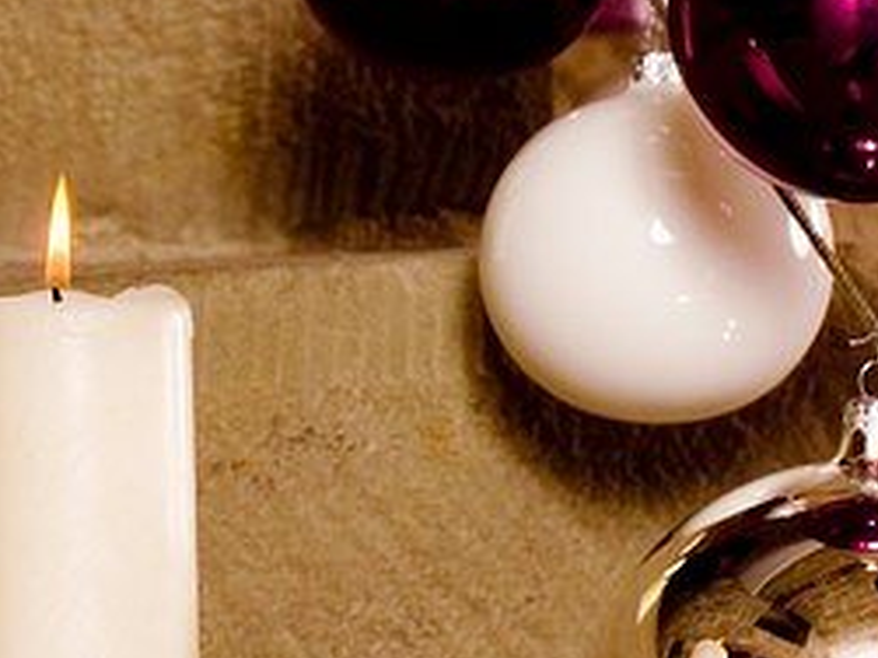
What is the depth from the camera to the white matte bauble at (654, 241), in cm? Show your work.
Edge pixels: (536, 135), (762, 401)
Actual size parallel to the image plane: about 9.0 cm
Apparent size = sqrt((762 - 536)^2 + (401 - 135)^2) = 349 px
Focal length: about 4070 px
Distance from the camera = focal length * actual size / apparent size = 4070 * 9.0 / 349 = 105.0 cm
